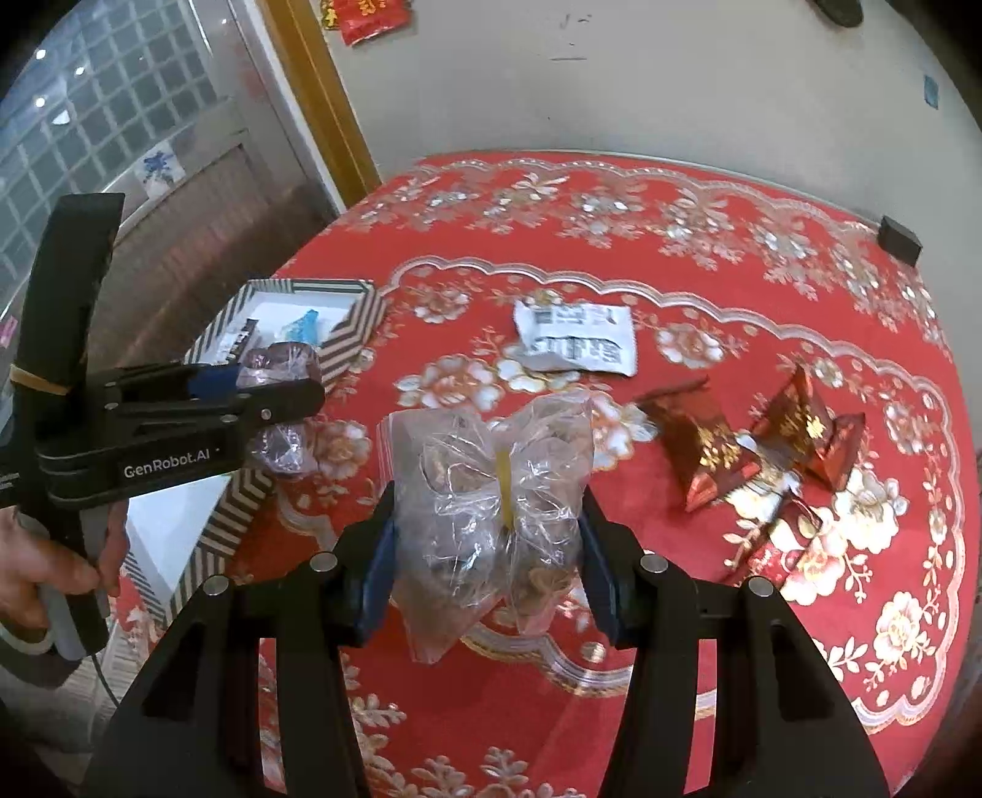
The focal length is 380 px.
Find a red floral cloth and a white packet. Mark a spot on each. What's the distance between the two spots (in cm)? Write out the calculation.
Red floral cloth: pixel (744, 281), depth ~ 26.1 cm
White packet: pixel (584, 336), depth ~ 23.9 cm
Difference across the image ~ 17.2 cm
Depth difference = 26.1 - 23.9 = 2.2 cm
Total distance = sqrt(difference across the image**2 + depth difference**2) = sqrt(17.2**2 + 2.2**2) = 17.3 cm
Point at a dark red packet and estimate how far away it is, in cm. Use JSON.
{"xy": [711, 464], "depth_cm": 16.4}
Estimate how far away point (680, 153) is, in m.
0.416
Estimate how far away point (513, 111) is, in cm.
48.4
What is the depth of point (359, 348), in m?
0.303
